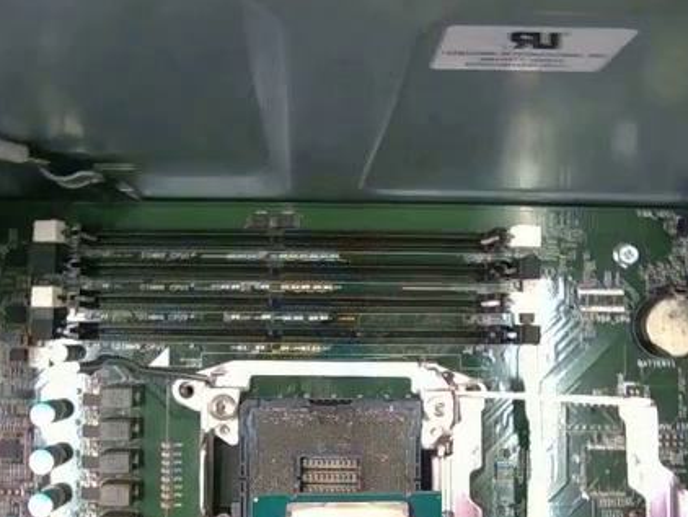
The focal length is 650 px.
Identify whichever of the spot at pixel x=379, y=69 and the socket at x=328, y=441 lies farther from the camera. Tell me briefly.
The socket at x=328, y=441 sits farther back.
Identify whichever of the spot at pixel x=0, y=419 and the spot at pixel x=366, y=31 lies farther from the camera. Tell me briefly.
The spot at pixel x=0, y=419 sits farther back.
Identify whichever of the spot at pixel x=408, y=175 and the spot at pixel x=294, y=108 lies farther from the camera. Tell me briefly.
The spot at pixel x=408, y=175 sits farther back.
Identify whichever of the spot at pixel x=23, y=44 and the spot at pixel x=127, y=245 lies farther from the camera. Tell me briefly.
The spot at pixel x=127, y=245 sits farther back.
Work out how far the socket at x=328, y=441 is from the spot at pixel x=127, y=245. Use meters. Tell me briefly.
Straight line: 0.092 metres.
The spot at pixel x=294, y=108 to the spot at pixel x=23, y=44, how far in meters? Tell me briefly.
It's about 0.054 metres.
Let me check the distance from the spot at pixel x=408, y=175 to the spot at pixel x=0, y=419. Use meters. Tell me briefly.
I get 0.154 metres.
Distance from the spot at pixel x=379, y=69 to the spot at pixel x=366, y=31 in meters? Tell me briefly.
roughly 0.015 metres
